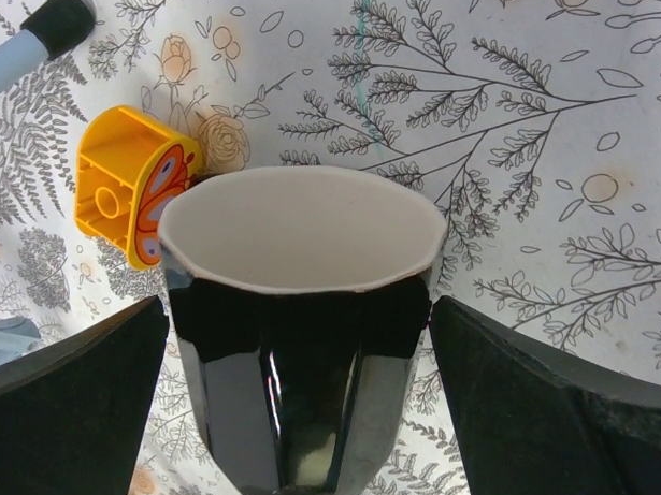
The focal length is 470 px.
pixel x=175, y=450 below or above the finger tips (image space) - below
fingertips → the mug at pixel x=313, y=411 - 3.6 centimetres
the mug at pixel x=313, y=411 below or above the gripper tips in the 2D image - below
